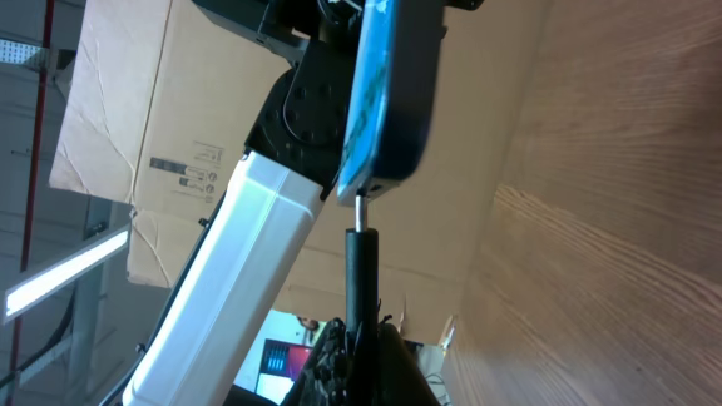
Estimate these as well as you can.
The spot at pixel <509, 249> lies at roughly 69.8 centimeters from the camera.
The spot at pixel <273, 212> lies at roughly 24.3 centimeters from the camera.
The spot at pixel <18, 381> lies at roughly 287.8 centimeters from the camera.
The spot at pixel <119, 166> lies at roughly 74.2 centimeters from the camera.
The spot at pixel <564, 82> lies at roughly 63.9 centimeters from the camera.
The spot at pixel <31, 208> lies at roughly 281.1 centimeters from the camera.
Measured from the camera, the spot at pixel <163, 400> is 25.3 centimeters away.
The distance separating the spot at pixel <509, 249> and the spot at pixel <119, 166> is roughly 71.0 centimeters.
